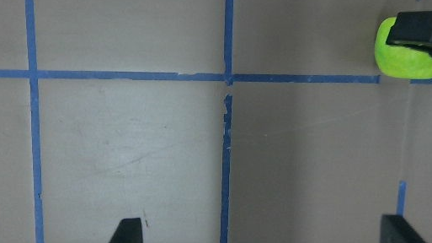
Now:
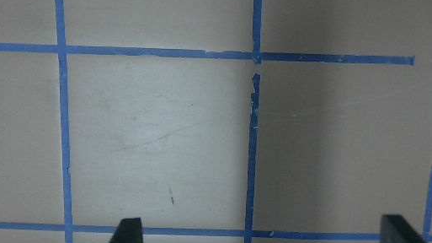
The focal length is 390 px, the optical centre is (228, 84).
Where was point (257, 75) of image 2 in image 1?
[229, 96]
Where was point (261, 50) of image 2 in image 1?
[233, 71]
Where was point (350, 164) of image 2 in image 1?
[322, 182]
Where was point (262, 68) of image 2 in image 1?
[234, 89]
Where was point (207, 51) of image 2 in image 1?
[180, 74]
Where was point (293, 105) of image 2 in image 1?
[265, 125]
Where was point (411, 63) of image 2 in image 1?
[377, 82]
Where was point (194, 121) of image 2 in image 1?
[168, 143]
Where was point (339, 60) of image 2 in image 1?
[308, 80]
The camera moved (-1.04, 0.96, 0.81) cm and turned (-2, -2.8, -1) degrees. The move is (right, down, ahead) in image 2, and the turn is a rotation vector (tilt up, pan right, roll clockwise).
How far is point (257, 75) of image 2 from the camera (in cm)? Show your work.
Match in image 1: (229, 96)
Lens distortion: small
With the camera's turn undone = (229, 96) rotated by (2, 2.8, 1) degrees = (248, 83)
Disparity in x = 248 - 257 = -9 px, too small to triangulate
Depth by eye ≈ 48.6 cm
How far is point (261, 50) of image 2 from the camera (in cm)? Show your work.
Match in image 1: (233, 71)
Lens distortion: small
With the camera's turn undone = (233, 71) rotated by (2, 2.8, 1) degrees = (252, 58)
Disparity in x = 252 - 261 = -9 px, too small to triangulate
Depth by eye ≈ 48.0 cm
